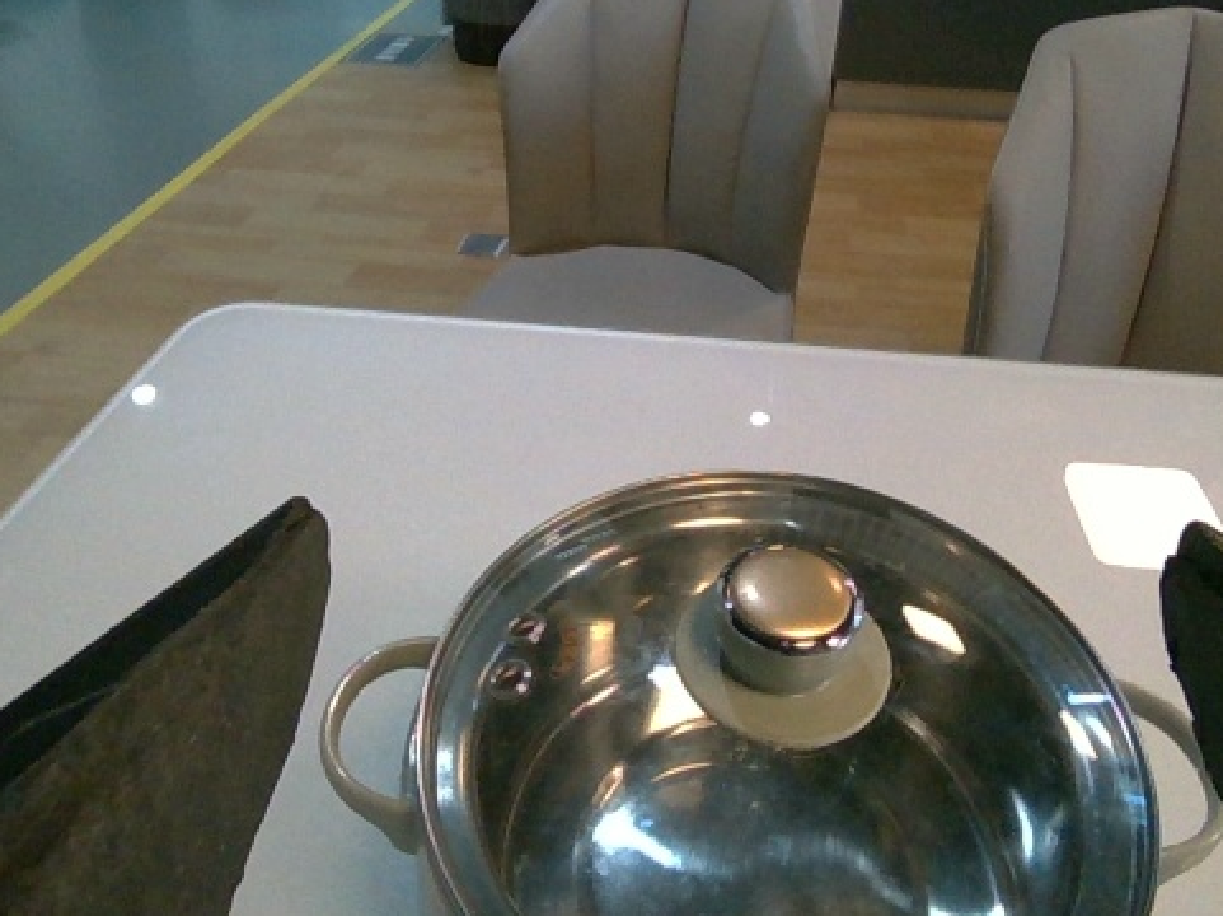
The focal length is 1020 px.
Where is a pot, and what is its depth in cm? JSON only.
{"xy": [738, 695], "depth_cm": 32.6}
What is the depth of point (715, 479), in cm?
43.7
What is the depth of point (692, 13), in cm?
148.6
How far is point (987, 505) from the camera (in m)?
0.68
